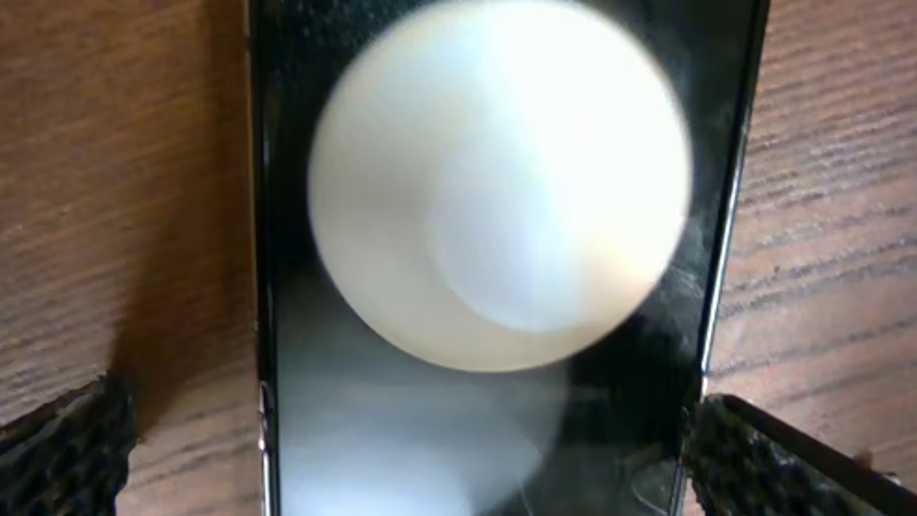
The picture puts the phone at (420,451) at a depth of 9.8 centimetres.
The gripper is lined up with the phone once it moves 0.0 centimetres right and 0.6 centimetres down.
